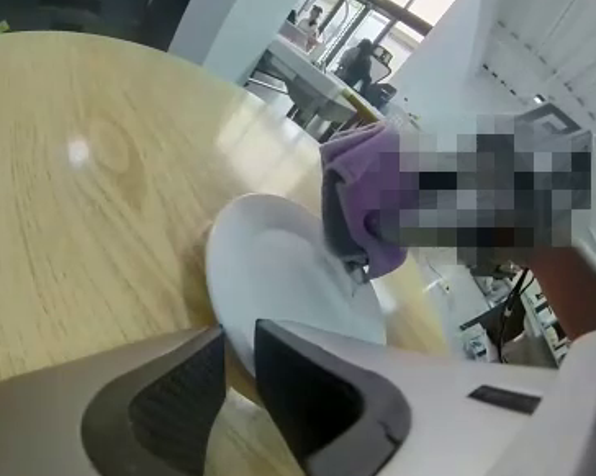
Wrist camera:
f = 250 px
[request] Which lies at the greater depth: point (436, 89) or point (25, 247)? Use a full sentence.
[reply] When point (436, 89) and point (25, 247) are compared by camera distance, the farther is point (436, 89).
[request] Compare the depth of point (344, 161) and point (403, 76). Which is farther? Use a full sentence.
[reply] Depth comparison of point (344, 161) and point (403, 76): the farther is point (403, 76).
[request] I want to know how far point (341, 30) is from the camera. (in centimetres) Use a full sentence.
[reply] By my estimate, point (341, 30) is 438.1 centimeters from the camera.
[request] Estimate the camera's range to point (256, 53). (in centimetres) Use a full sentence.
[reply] The image puts point (256, 53) at a depth of 65.6 centimeters.
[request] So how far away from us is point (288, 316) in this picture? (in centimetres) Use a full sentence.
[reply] The camera sees point (288, 316) at a depth of 15.3 centimeters.
